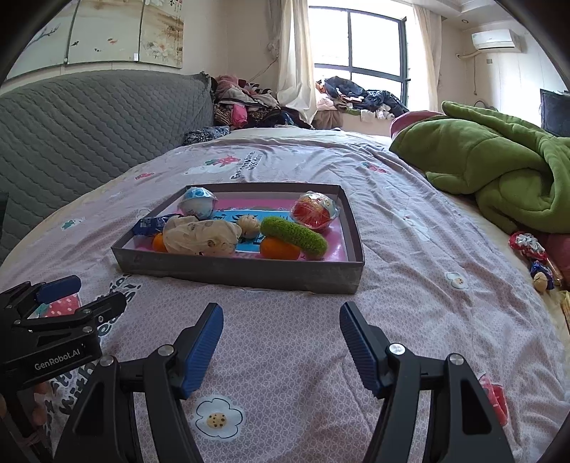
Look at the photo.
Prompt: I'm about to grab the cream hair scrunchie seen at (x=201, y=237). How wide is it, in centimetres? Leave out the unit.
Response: 3.3

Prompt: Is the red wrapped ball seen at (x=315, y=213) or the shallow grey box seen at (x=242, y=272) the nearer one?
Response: shallow grey box

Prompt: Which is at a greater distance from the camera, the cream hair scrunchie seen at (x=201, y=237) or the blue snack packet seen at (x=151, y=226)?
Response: blue snack packet

